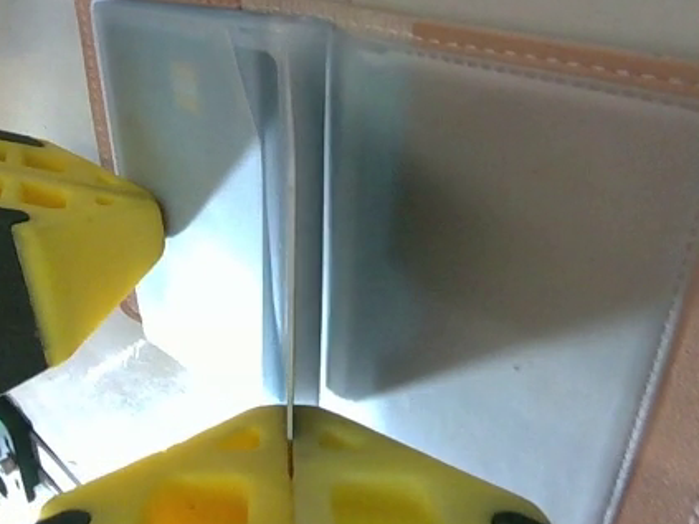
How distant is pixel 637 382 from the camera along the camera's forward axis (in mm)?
101

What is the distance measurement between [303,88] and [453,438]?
0.070 metres

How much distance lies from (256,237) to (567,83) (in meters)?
0.069

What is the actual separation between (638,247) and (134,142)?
0.110 metres

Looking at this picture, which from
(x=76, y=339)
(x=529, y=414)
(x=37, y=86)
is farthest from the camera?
(x=37, y=86)

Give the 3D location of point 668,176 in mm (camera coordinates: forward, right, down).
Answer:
(88, 41, -11)

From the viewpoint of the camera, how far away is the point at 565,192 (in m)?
0.096

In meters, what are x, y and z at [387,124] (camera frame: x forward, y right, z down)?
(0.109, 0.006, -0.023)

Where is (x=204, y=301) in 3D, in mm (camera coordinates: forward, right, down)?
(159, -36, 10)

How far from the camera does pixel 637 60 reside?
85 mm

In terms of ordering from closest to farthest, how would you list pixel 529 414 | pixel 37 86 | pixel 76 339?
pixel 529 414, pixel 76 339, pixel 37 86

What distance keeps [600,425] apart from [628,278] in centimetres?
2.4

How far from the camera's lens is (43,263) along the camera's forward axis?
0.124 meters

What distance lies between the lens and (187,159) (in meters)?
0.139

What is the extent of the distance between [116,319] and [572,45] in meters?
0.182

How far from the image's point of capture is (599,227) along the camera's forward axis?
9.6cm

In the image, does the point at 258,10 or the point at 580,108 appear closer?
the point at 580,108

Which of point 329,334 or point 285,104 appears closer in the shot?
point 285,104

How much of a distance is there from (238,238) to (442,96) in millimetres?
57

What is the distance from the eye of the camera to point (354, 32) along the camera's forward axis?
0.363ft

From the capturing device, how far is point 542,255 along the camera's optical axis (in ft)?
0.335

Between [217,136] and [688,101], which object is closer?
[688,101]

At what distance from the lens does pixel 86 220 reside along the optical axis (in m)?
0.132
